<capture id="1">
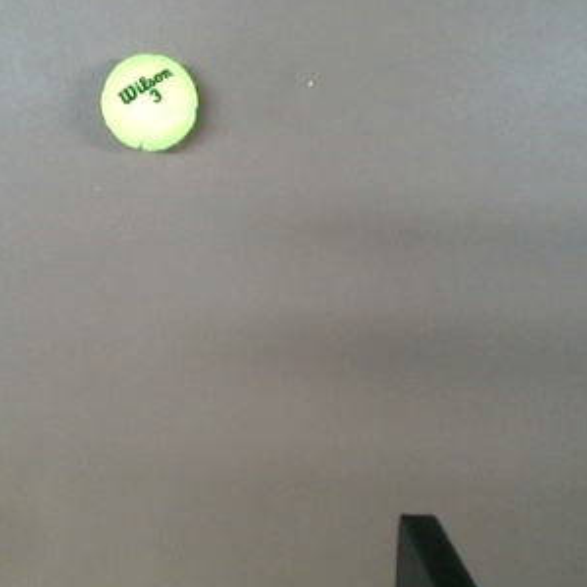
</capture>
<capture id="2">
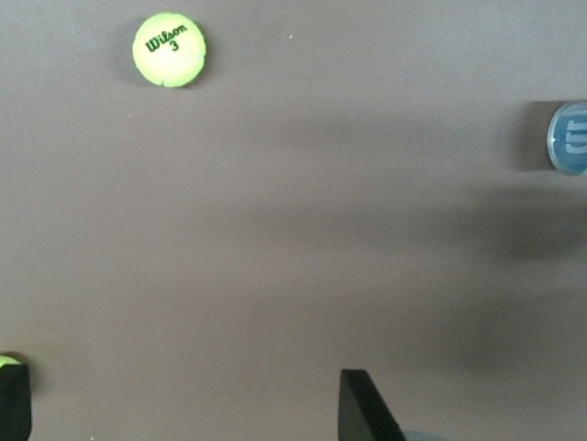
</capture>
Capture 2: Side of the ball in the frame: left.
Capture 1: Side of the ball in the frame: left.
